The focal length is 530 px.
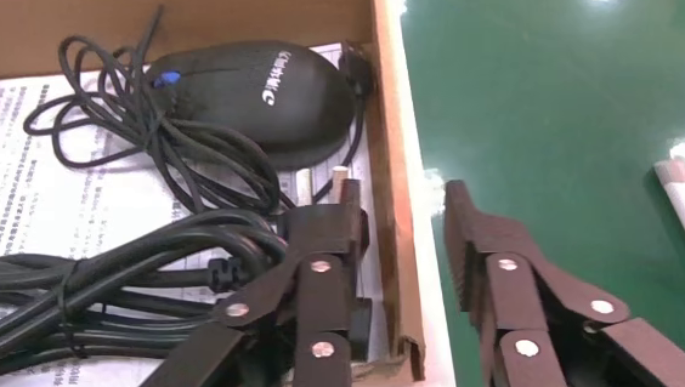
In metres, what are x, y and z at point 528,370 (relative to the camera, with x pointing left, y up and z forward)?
(-0.030, -0.028, 0.082)

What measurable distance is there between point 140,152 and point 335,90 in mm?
97

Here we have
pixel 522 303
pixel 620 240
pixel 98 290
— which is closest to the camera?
pixel 522 303

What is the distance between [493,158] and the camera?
802 mm

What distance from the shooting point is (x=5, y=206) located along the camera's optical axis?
24.8 centimetres

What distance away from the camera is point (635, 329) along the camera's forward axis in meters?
0.091

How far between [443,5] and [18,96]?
0.809 metres

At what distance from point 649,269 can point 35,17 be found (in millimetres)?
769

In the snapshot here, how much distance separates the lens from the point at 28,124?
10.59 inches

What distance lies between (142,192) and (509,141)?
674 millimetres

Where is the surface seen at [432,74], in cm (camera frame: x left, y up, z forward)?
(-15.2, 19.9, 87.8)

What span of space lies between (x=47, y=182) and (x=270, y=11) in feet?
0.431

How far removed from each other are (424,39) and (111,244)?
2.566 feet

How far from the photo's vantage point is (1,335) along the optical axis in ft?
0.637

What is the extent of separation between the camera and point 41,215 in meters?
0.244

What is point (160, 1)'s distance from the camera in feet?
0.832

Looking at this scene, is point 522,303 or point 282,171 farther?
point 282,171

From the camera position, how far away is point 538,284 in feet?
0.357

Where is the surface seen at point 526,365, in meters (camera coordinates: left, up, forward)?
(-0.030, -0.028, 0.083)

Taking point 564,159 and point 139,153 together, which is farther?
point 564,159

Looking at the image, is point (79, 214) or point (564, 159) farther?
point (564, 159)

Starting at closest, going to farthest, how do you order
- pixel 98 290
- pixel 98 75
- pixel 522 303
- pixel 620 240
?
1. pixel 522 303
2. pixel 98 290
3. pixel 98 75
4. pixel 620 240

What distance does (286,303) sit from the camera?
110 millimetres
